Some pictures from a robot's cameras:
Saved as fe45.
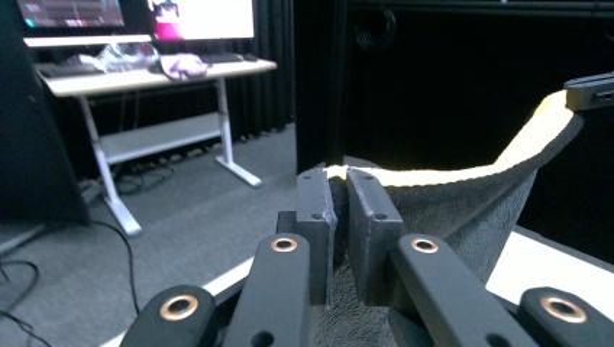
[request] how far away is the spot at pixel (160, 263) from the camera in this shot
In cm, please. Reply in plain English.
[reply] The spot at pixel (160, 263) sits about 147 centimetres away.
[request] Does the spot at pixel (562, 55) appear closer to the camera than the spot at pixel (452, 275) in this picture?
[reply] No.
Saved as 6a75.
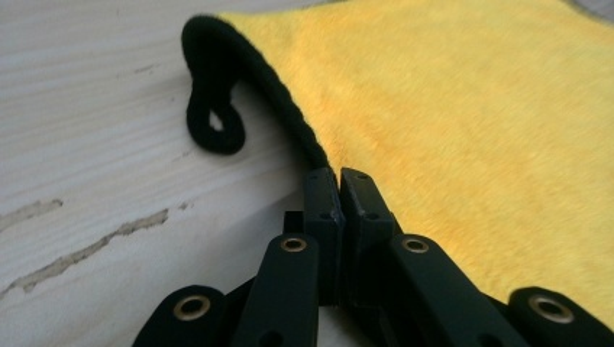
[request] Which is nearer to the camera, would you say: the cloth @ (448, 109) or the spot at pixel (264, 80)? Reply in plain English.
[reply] Going with the spot at pixel (264, 80).
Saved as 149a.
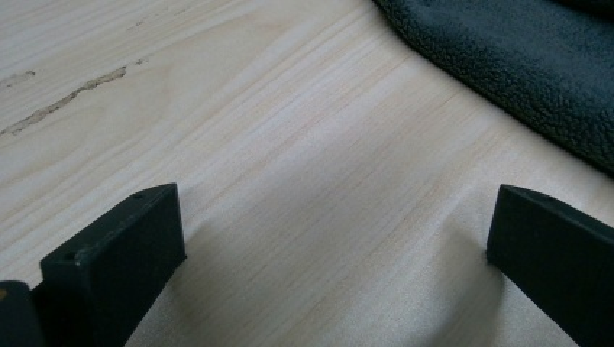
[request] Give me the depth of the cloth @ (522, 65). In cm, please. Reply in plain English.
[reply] Its depth is about 12 centimetres.
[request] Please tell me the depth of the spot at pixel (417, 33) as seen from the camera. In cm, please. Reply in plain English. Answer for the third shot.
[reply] 13 centimetres from the camera.
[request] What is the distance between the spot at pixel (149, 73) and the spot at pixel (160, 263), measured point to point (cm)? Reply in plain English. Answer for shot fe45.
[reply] Roughly 89 centimetres.
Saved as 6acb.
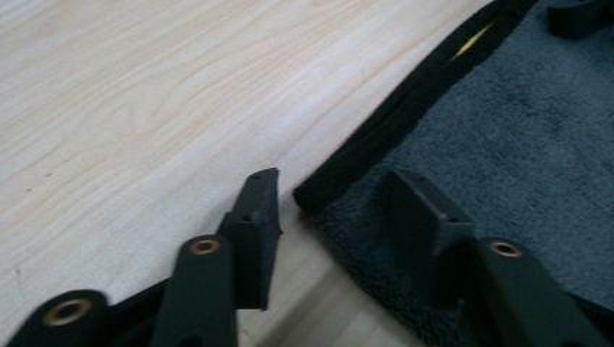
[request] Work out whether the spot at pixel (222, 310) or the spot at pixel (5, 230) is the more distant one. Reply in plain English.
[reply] The farther one is the spot at pixel (5, 230).
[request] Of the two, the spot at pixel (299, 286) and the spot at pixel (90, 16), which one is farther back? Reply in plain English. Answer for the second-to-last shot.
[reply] The spot at pixel (90, 16) is farther.
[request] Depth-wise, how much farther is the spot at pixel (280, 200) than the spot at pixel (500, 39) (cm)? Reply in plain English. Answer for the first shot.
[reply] by 90 centimetres
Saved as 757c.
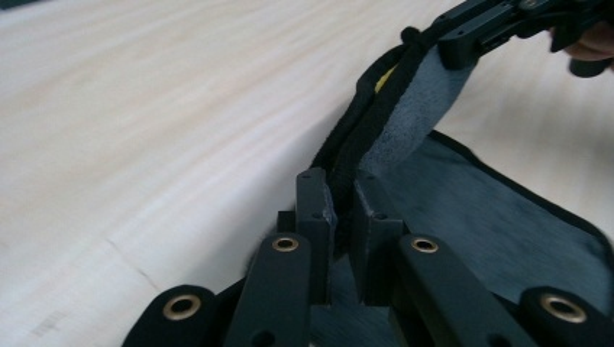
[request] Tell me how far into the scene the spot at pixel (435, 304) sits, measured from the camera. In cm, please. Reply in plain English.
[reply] Roughly 5 centimetres.
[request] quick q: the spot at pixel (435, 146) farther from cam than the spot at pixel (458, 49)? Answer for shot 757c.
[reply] Yes.
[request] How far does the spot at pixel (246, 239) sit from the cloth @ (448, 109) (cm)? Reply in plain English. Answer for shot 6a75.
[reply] Somewhere around 14 centimetres.
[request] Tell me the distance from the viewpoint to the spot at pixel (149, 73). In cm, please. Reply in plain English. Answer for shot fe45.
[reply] The depth is 145 centimetres.
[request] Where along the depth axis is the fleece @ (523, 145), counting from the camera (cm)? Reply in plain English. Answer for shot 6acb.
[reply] The fleece @ (523, 145) sits about 11 centimetres away.
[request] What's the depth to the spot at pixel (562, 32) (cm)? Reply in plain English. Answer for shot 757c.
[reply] About 17 centimetres.
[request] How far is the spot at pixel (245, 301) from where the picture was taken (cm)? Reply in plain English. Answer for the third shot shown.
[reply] Depth: 9 centimetres.
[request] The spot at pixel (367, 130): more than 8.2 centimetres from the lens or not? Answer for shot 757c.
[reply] Yes.
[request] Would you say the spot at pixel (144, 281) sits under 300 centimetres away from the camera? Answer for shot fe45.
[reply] Yes.
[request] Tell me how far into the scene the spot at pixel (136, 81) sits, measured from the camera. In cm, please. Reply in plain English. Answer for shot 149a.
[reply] Maybe 13 centimetres.
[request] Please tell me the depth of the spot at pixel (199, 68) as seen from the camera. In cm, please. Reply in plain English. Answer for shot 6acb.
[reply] It's roughly 14 centimetres from the lens.
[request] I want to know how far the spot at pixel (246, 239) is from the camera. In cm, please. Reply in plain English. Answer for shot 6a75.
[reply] 12 centimetres.
